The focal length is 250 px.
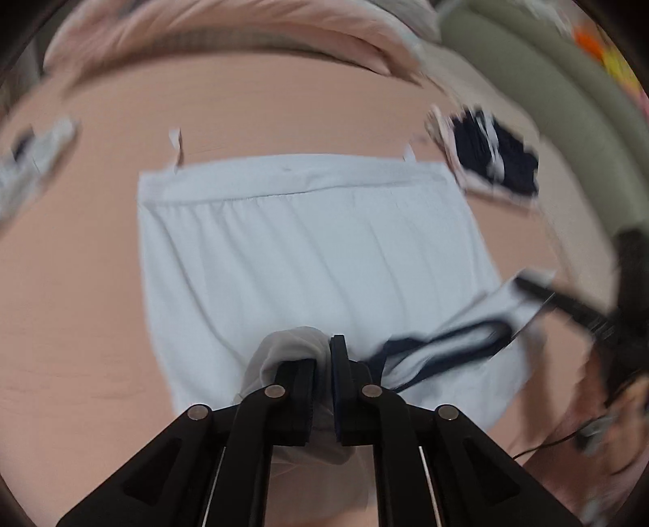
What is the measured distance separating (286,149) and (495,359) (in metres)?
0.328

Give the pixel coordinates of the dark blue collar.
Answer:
(443, 363)

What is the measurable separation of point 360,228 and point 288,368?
16.8 centimetres

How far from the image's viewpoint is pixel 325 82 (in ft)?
1.150

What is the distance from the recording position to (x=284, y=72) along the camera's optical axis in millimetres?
338

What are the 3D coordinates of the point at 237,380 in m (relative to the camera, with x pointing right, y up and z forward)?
(-0.061, -0.077, 0.164)

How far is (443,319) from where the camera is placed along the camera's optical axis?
220 mm

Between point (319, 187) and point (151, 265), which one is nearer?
point (151, 265)

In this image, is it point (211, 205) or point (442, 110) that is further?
point (442, 110)

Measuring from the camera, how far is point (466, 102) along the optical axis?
18.88 inches

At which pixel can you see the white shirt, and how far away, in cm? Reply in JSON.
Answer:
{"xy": [308, 247], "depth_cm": 21.2}

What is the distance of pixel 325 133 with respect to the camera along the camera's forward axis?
286 millimetres

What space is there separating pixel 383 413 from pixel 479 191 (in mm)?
387

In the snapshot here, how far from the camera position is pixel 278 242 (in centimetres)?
20.8

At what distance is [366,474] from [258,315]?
0.160m

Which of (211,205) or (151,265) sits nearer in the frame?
(151,265)

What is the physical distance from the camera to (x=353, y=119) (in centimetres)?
31.6

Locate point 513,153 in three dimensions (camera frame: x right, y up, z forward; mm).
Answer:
(368, 232, 325)

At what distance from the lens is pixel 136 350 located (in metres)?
0.150
